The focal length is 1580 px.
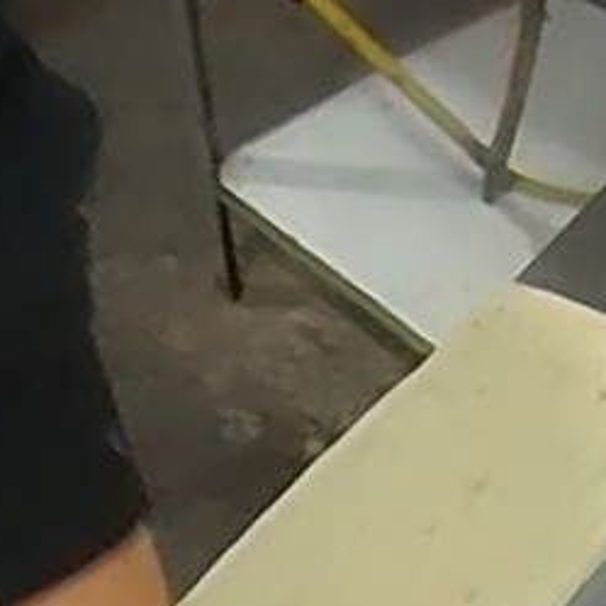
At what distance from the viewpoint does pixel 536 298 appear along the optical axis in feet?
1.819

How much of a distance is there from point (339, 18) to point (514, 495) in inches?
32.91

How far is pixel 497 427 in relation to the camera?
522 millimetres

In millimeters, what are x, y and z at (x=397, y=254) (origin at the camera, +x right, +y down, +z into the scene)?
(93, -48, 1551)

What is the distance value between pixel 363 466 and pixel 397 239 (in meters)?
1.053

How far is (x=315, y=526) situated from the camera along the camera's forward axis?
1.626 feet

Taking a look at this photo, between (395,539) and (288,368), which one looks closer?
(395,539)

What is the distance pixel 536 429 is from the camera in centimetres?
51.8

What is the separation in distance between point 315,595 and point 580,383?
119 mm

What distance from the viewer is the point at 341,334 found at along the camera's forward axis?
5.537ft

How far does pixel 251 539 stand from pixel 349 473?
40 mm

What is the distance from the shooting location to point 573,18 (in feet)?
5.992

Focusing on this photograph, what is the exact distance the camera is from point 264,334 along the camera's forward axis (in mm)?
1681

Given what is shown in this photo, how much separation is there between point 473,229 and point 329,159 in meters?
0.185

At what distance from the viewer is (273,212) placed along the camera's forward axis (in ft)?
5.209

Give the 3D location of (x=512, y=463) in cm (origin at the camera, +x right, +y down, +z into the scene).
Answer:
(6.6, 5.1, 50.8)

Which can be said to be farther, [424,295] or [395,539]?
[424,295]

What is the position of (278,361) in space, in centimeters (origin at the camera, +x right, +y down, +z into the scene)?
(-2.6, 6.1, 166.6)

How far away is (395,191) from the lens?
62.62 inches

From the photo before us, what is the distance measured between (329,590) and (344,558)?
0.012 meters
